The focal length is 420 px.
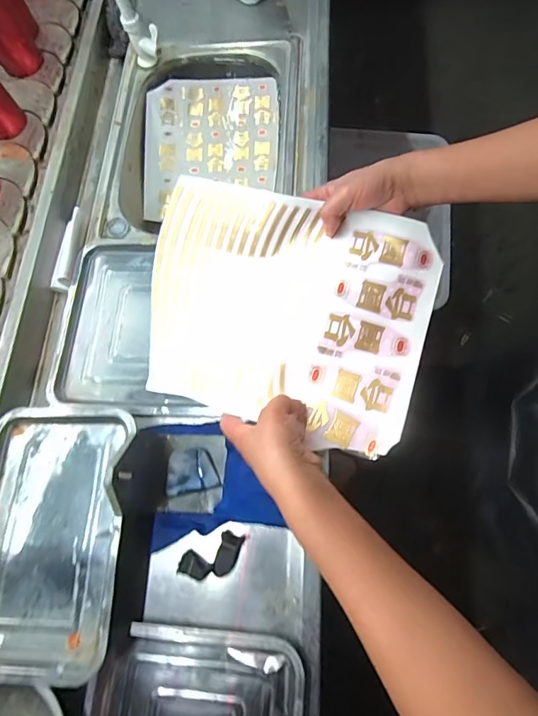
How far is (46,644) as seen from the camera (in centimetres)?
55.6

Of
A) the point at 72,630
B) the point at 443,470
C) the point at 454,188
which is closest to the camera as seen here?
the point at 454,188

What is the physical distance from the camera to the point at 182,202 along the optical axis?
478 mm

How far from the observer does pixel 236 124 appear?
0.825m

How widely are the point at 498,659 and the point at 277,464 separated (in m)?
0.196

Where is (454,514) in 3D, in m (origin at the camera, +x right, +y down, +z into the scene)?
(0.303, 0.250, 0.663)

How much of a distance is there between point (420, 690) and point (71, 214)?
2.634ft

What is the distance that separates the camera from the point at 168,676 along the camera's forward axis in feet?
1.852

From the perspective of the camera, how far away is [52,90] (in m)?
0.829

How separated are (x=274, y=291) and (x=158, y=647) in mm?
463

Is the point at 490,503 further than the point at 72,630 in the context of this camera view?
Yes

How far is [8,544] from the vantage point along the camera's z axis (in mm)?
601

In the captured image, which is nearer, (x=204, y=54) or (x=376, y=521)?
(x=376, y=521)

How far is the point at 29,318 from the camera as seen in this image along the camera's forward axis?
2.450 ft

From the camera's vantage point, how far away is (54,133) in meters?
0.800

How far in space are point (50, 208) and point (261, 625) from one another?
0.716 meters

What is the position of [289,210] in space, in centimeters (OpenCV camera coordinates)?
(2.5, -16.5, 45.0)

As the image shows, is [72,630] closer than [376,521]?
Yes

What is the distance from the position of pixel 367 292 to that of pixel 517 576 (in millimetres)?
491

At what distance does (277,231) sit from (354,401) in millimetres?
207

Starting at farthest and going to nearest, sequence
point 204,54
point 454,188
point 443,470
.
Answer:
point 204,54 → point 443,470 → point 454,188

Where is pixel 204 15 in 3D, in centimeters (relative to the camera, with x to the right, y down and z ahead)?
(-13.7, -75.6, 87.9)

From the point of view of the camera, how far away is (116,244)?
72.3 cm
